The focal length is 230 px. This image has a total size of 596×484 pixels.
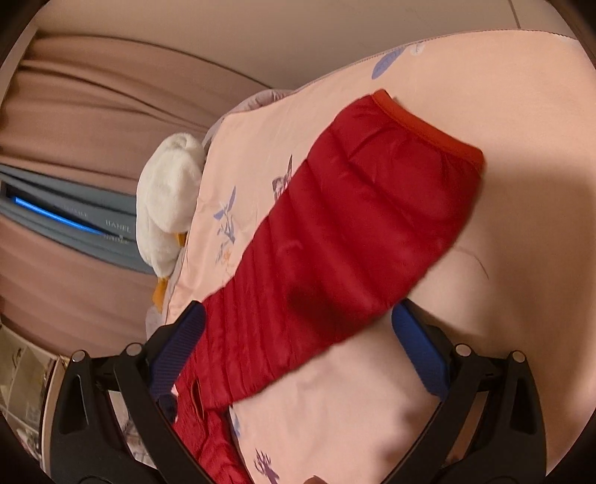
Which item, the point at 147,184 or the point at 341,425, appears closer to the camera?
the point at 341,425

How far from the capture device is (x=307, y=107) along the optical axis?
0.783 ft

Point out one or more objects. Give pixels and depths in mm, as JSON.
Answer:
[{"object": "orange-trimmed cuff", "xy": [428, 126], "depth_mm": 89}]

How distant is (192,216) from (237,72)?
99.1cm

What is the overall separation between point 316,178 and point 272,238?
2.38 inches

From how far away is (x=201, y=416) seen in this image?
0.230 meters

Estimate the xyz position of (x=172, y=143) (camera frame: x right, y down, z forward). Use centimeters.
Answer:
(-38.3, -28.3, 57.7)

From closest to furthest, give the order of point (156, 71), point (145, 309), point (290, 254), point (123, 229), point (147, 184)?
point (290, 254)
point (147, 184)
point (156, 71)
point (123, 229)
point (145, 309)

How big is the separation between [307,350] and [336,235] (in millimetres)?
71

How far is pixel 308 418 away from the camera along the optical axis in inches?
4.82

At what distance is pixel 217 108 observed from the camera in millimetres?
1083

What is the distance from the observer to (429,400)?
0.223 feet

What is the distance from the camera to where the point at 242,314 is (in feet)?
0.656

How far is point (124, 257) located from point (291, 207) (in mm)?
1412

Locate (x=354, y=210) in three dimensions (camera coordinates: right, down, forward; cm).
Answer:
(2.8, -1.3, 11.4)

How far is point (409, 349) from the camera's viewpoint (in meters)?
0.081

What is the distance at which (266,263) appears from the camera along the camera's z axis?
17.7 cm

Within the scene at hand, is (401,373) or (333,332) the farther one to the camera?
(333,332)
